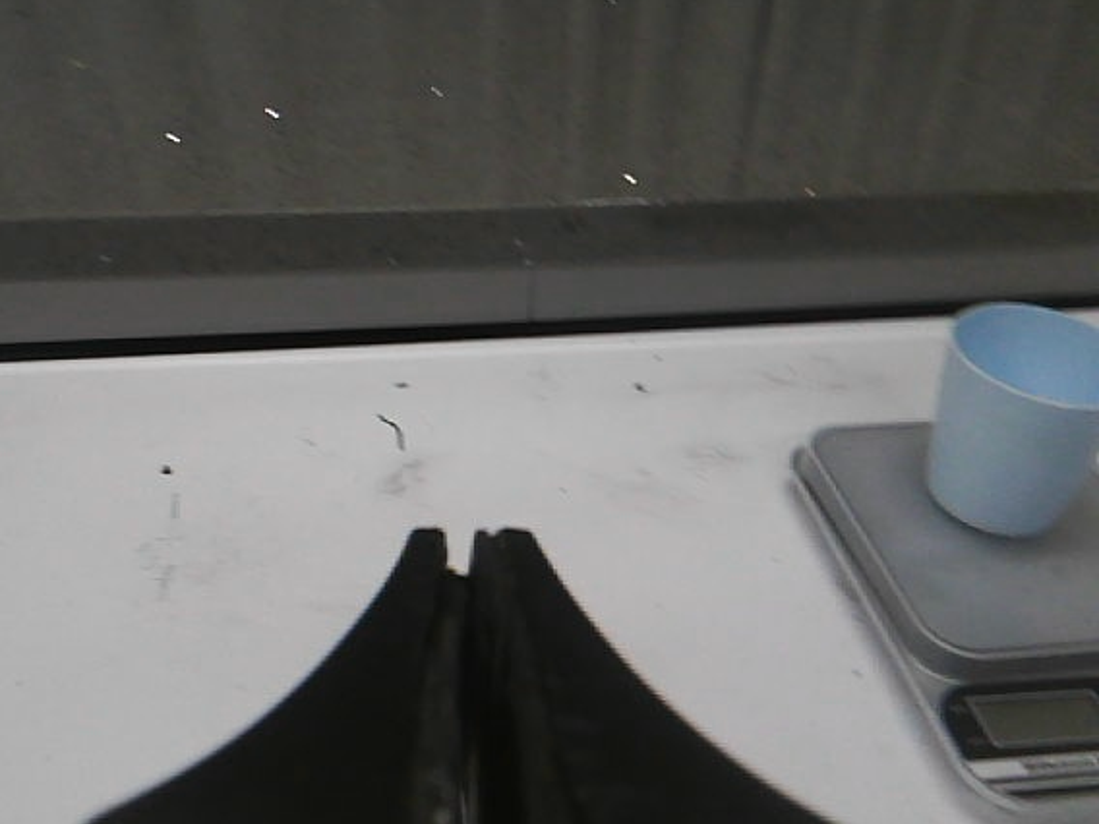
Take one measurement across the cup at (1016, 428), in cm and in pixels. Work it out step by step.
Physical size ≈ 10.3 cm
Edge pixels: (997, 532), (1039, 308)
Apparent size = √((1039 - 997)² + (532 - 308)²) = 228 px
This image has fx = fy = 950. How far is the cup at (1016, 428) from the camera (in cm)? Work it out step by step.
Distance from the camera = focal length × physical size / apparent size = 950 × 10.3 / 228 = 42.9 cm
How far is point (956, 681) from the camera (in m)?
0.388
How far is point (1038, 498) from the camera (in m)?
0.412
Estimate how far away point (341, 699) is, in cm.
7.8
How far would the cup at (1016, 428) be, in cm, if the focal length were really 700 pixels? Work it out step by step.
Distance from the camera = focal length × physical size / apparent size = 700 × 10.3 / 228 = 31.6 cm
